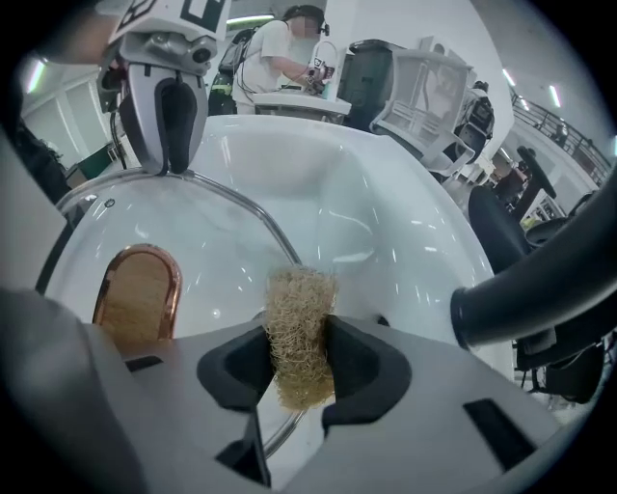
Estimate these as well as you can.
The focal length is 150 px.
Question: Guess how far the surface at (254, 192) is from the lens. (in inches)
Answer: Estimated at 9.6in.

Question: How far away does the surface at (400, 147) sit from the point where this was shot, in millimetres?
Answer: I'd estimate 217mm.

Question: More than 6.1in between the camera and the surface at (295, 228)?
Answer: Yes

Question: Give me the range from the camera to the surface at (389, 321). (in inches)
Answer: 3.0in, roughly.

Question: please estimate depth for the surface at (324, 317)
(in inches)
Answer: Roughly 3.9in.

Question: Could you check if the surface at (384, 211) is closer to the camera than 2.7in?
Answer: No

